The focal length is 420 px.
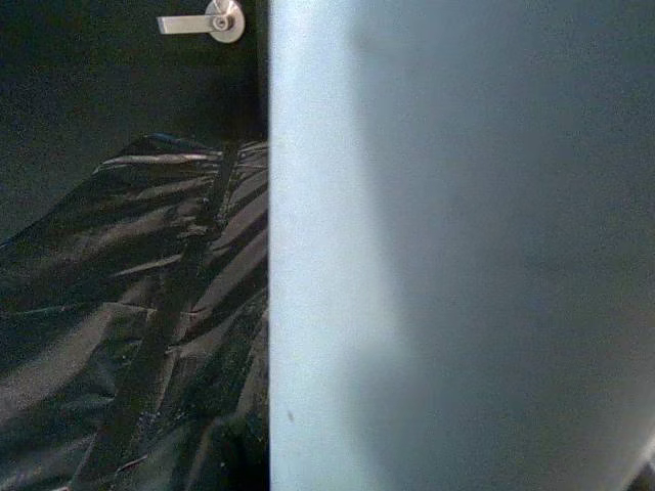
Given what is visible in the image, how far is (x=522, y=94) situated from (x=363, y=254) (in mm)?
44

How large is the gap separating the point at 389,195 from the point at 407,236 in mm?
12

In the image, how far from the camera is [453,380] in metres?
0.090

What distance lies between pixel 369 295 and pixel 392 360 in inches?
0.66

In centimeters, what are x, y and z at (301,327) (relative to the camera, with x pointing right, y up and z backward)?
(-0.6, -1.7, -8.6)

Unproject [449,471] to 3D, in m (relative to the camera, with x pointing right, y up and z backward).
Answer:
(0.029, -0.055, -0.100)

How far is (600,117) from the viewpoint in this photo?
0.253 feet

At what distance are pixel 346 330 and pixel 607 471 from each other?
0.082 meters

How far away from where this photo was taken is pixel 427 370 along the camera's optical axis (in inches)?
3.57

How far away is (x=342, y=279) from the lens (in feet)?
0.274

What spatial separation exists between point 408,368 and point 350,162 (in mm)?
48

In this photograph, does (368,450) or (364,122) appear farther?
(368,450)

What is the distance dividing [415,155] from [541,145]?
26 millimetres

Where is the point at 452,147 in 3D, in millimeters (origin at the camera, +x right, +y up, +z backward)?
(27, 22, -94)

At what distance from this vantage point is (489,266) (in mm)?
88

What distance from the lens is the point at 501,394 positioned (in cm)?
8.9

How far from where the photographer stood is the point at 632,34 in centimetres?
7.1

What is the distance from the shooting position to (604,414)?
0.328 feet

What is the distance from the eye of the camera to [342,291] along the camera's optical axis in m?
0.084

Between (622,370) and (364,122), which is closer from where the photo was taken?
(364,122)
